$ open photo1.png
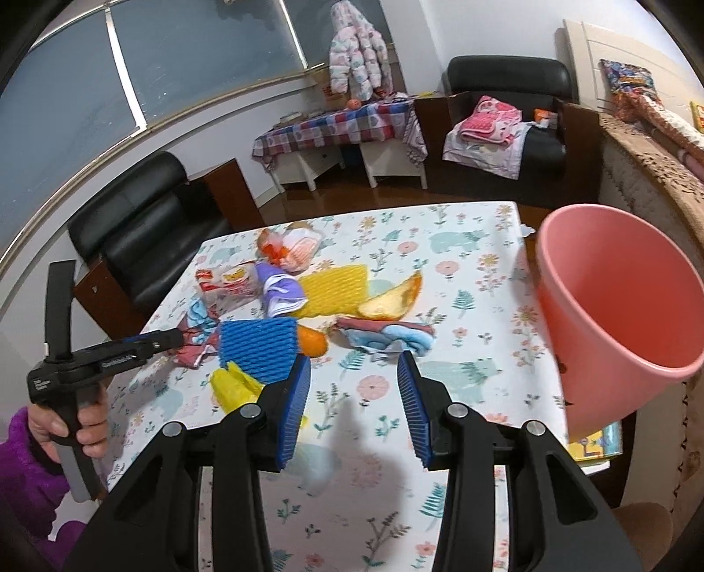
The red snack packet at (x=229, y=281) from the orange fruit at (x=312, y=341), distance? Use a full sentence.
The distance of the red snack packet at (x=229, y=281) from the orange fruit at (x=312, y=341) is about 5.6 inches.
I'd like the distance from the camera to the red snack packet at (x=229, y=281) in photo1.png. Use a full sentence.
The estimated depth of the red snack packet at (x=229, y=281) in photo1.png from the camera is 11.5 inches.
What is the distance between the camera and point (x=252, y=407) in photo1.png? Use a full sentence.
Point (x=252, y=407) in photo1.png lies at roughly 3.0 inches from the camera.
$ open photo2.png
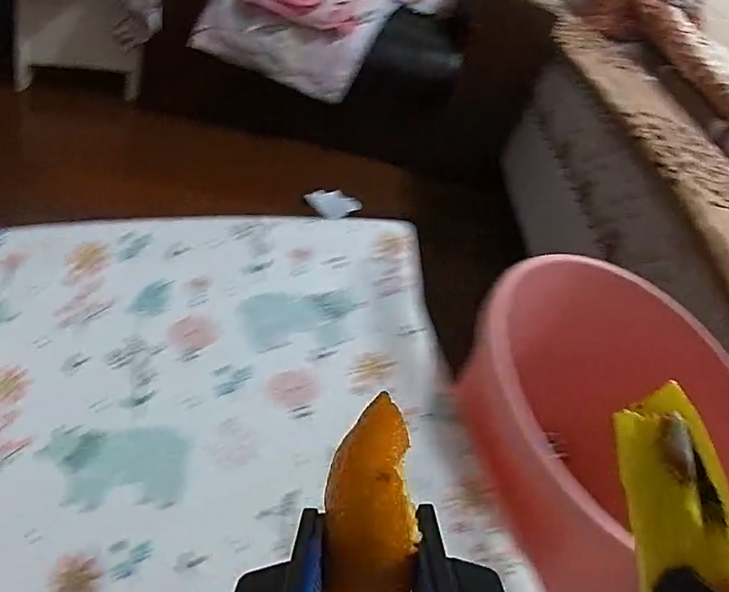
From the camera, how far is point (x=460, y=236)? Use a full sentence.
Point (x=460, y=236) is at a depth of 50.5 inches.
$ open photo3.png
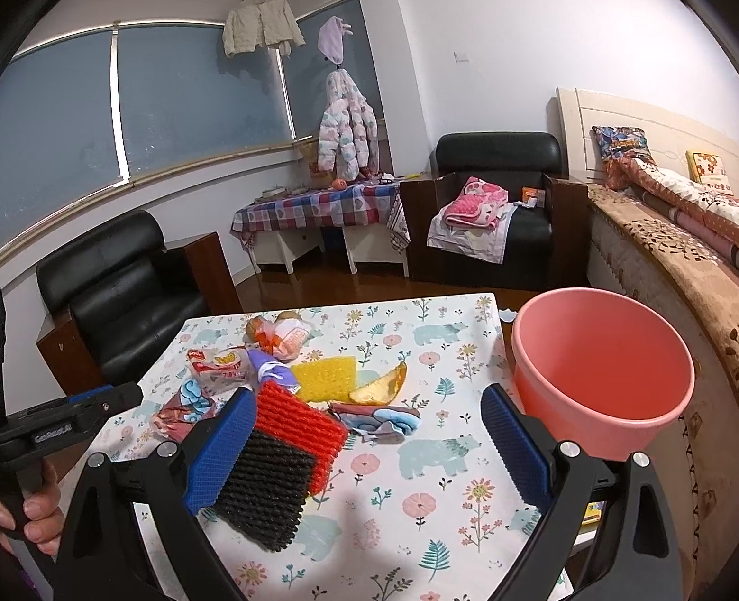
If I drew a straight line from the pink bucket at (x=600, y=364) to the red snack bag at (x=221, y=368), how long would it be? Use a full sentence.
The real-world distance between the pink bucket at (x=600, y=364) and the red snack bag at (x=221, y=368) is approximately 19.5 inches.
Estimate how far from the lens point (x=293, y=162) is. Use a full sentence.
In camera coordinates, point (x=293, y=162) has a depth of 94.9 inches.
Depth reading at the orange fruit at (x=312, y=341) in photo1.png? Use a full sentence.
The depth of the orange fruit at (x=312, y=341) in photo1.png is 8.6 inches.
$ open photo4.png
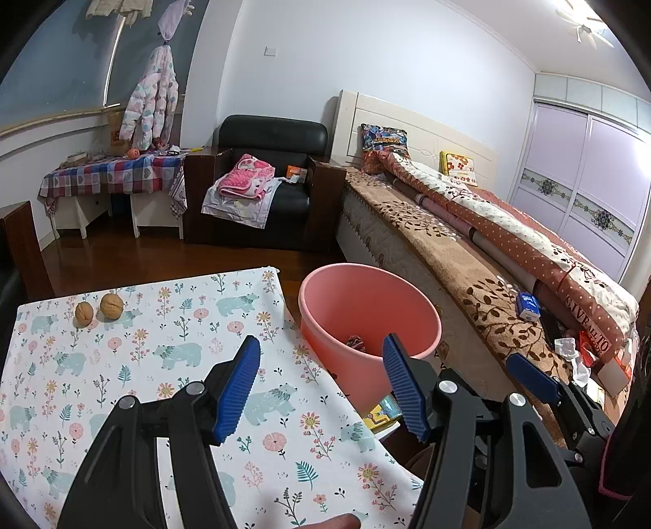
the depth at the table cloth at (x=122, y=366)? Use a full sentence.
The camera sees the table cloth at (x=122, y=366) at a depth of 8.6 inches.
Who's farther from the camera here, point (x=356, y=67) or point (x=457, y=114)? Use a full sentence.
Of point (x=356, y=67) and point (x=457, y=114), the one with the larger depth is point (x=457, y=114).
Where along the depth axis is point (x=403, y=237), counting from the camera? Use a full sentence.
The depth at point (x=403, y=237) is 31.3 inches.
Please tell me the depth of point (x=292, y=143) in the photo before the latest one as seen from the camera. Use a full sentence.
Along the camera's viewing axis, point (x=292, y=143) in the photo before the latest one is 90.1 inches out.
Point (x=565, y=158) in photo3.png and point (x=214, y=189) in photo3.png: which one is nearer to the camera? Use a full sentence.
Between point (x=565, y=158) in photo3.png and point (x=214, y=189) in photo3.png, the one more in the foreground is point (x=565, y=158) in photo3.png.
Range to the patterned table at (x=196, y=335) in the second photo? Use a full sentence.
The patterned table at (x=196, y=335) in the second photo sits 10.5 inches from the camera.
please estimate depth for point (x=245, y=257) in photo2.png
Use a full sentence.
As far as I can tell, point (x=245, y=257) in photo2.png is 12.1 inches from the camera.
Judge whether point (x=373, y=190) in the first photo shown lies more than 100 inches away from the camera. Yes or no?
No
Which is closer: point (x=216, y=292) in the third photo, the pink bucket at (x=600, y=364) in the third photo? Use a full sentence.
Checking point (x=216, y=292) in the third photo against the pink bucket at (x=600, y=364) in the third photo, the one with less depth is the pink bucket at (x=600, y=364) in the third photo.
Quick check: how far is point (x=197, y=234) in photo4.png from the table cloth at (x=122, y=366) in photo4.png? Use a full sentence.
The real-world distance between point (x=197, y=234) in photo4.png and the table cloth at (x=122, y=366) in photo4.png is approximately 51.4 inches.
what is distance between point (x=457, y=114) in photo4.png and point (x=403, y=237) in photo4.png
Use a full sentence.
Measured point to point, point (x=457, y=114) in photo4.png and point (x=403, y=237) in photo4.png are 77.1 inches apart.
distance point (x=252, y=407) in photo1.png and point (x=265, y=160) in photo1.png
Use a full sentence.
The Euclidean distance from point (x=252, y=407) in photo1.png to point (x=265, y=160) in photo1.png measures 86.8 inches.
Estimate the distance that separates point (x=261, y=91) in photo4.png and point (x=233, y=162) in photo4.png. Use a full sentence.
The Euclidean distance from point (x=261, y=91) in photo4.png to point (x=233, y=162) in photo4.png measures 26.8 inches.
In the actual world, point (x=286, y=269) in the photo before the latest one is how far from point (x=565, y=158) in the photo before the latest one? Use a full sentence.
Measured in 3D, the distance from point (x=286, y=269) in the photo before the latest one to point (x=565, y=158) in the photo before the latest one is 84.1 inches.
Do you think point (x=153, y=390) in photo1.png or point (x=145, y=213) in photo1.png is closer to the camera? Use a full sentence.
Of point (x=153, y=390) in photo1.png and point (x=145, y=213) in photo1.png, the shallower in depth is point (x=153, y=390) in photo1.png.
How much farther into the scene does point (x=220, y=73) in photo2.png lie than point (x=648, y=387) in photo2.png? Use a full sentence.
Compared with point (x=648, y=387) in photo2.png, point (x=220, y=73) in photo2.png is farther from the lens by 33.6 inches.
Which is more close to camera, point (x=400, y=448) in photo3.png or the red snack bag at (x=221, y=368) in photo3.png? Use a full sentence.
For point (x=400, y=448) in photo3.png versus the red snack bag at (x=221, y=368) in photo3.png, closer to the camera is point (x=400, y=448) in photo3.png.
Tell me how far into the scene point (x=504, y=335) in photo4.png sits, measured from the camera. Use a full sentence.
Looking through the camera, point (x=504, y=335) in photo4.png is about 16.1 inches away.
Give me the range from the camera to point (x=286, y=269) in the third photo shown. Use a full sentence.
Seen from the camera, point (x=286, y=269) in the third photo shown lies at a depth of 85.7 inches.
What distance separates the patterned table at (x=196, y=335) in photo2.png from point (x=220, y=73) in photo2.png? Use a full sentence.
Between the patterned table at (x=196, y=335) in photo2.png and point (x=220, y=73) in photo2.png, the distance is 45.3 inches.
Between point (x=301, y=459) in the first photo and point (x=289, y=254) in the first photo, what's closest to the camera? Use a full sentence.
Weighing point (x=301, y=459) in the first photo against point (x=289, y=254) in the first photo for camera distance, the nearer is point (x=301, y=459) in the first photo.
